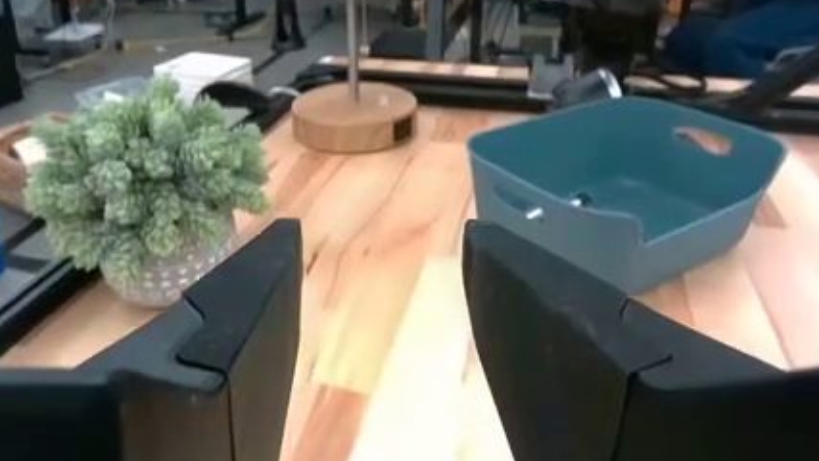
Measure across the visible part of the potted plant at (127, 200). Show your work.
Actual span ≈ 12.1 cm
Endpoints: (83, 268), (193, 102)
Span in pixels = sqrt((193 - 83)^2 + (268 - 102)^2) = 199 px
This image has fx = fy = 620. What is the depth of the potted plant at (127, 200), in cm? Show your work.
Distance from the camera = focal length * actual span / span in pixels = 620 * 12.1 / 199 = 37.7 cm
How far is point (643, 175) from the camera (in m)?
0.53
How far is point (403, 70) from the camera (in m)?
0.88
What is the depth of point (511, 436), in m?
0.09
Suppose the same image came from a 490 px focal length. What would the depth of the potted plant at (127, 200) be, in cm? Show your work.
Distance from the camera = focal length * actual span / span in pixels = 490 * 12.1 / 199 = 29.8 cm
